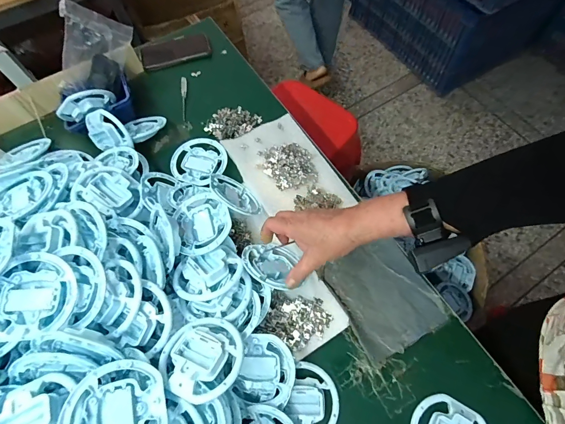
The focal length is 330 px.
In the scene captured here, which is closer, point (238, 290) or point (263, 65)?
point (238, 290)

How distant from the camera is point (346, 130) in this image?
101.0 centimetres

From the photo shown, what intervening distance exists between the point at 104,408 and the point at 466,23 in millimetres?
1714

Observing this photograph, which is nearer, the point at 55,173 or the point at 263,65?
the point at 55,173

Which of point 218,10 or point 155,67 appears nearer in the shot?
point 155,67

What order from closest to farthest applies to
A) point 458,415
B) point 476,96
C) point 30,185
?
point 458,415, point 30,185, point 476,96

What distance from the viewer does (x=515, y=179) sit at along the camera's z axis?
37.4 centimetres

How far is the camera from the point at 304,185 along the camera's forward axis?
63.4cm

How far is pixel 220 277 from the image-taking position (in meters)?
0.479

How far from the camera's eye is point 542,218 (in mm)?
368

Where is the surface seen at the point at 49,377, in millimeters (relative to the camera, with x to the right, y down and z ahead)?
(-267, 189, 389)

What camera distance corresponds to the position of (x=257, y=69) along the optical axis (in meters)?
2.051

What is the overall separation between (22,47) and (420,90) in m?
2.179

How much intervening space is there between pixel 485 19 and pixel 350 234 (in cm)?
151.9

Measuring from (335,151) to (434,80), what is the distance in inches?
45.12

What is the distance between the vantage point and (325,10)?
72.92 inches

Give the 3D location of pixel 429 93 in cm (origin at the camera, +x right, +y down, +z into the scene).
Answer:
(80.4, -64.8, 181.5)

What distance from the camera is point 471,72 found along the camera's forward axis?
1.738m

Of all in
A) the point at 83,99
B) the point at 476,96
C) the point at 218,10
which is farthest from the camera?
the point at 476,96

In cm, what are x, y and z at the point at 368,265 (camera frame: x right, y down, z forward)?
(14.5, 9.0, 56.3)

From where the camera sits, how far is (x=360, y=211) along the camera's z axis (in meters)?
0.431

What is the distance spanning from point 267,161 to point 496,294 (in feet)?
3.953

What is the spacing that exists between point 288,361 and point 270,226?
0.613ft
